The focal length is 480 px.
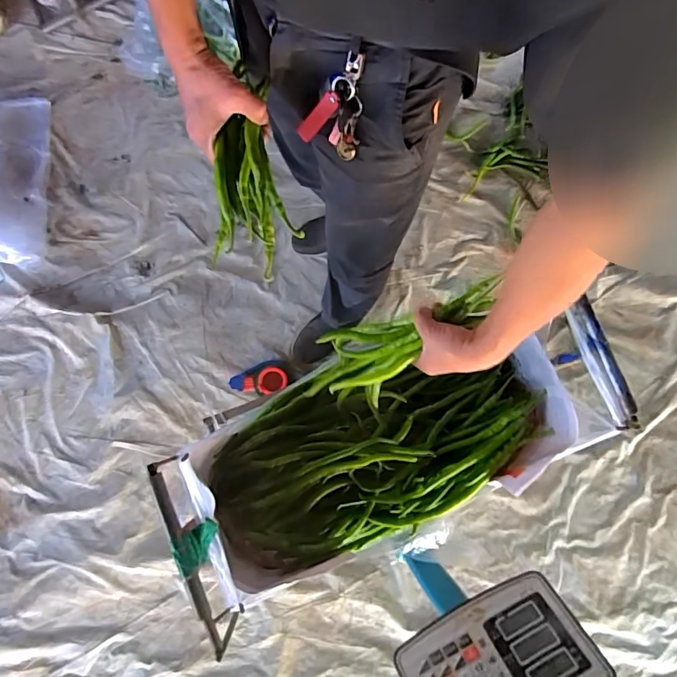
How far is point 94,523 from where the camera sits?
1183mm

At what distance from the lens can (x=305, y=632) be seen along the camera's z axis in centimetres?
117.4

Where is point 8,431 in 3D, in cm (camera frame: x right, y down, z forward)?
(-84.8, 23.8, 122.2)

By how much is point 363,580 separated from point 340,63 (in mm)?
1121

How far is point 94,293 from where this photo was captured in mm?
1289

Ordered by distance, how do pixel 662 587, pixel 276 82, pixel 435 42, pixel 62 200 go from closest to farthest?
pixel 435 42
pixel 276 82
pixel 662 587
pixel 62 200

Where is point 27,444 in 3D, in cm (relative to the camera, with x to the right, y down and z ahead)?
(-79.6, 27.1, 121.7)

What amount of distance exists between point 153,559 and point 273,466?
61.5 centimetres

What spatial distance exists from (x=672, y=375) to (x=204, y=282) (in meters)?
1.24

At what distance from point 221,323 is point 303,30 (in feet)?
2.87

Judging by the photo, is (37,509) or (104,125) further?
(104,125)

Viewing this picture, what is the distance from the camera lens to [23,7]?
52.89 inches

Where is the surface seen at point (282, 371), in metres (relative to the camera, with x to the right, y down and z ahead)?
(-0.143, 0.085, 1.234)

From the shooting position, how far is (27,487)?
119.8 cm

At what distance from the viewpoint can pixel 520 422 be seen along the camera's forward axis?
2.524 ft

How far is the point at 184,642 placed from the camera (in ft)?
3.79

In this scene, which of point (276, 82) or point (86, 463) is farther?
point (86, 463)

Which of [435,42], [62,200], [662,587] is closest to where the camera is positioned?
[435,42]

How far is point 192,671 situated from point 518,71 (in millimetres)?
1774

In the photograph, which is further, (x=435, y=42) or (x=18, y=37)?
(x=18, y=37)

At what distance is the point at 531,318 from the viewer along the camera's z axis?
50.9 centimetres

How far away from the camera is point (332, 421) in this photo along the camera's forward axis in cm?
81.3

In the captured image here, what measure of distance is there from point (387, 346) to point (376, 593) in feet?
2.60
